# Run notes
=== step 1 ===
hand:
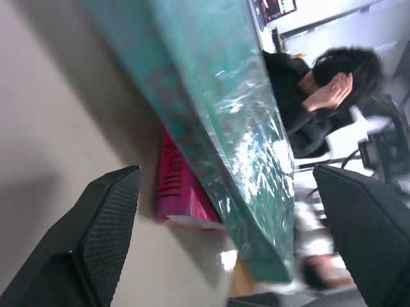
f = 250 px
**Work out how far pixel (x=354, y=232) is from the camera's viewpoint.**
~3.0 inches

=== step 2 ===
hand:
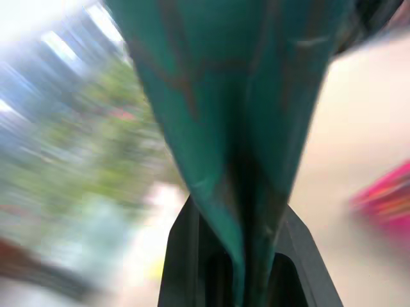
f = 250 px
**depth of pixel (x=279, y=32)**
~2.0 inches

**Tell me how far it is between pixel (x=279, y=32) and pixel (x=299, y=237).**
~2.0 inches

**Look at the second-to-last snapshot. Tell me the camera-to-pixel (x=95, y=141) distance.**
~4.4 inches

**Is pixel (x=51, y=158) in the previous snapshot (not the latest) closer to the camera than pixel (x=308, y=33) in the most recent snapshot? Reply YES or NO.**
NO

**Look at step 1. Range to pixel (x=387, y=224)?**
~2.4 inches

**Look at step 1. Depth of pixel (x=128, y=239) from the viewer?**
~3.4 inches

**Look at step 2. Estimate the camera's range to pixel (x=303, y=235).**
~2.7 inches

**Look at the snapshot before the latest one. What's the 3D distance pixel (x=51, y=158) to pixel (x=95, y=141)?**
~0.9 inches

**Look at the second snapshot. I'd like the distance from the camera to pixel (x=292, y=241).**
~2.6 inches

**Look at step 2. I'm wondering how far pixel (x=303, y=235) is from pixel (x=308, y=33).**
~2.0 inches

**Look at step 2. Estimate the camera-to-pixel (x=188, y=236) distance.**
~2.6 inches

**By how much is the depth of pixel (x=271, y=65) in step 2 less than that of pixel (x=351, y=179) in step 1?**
1.0 inches

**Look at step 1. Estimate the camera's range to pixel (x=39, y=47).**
~3.8 inches

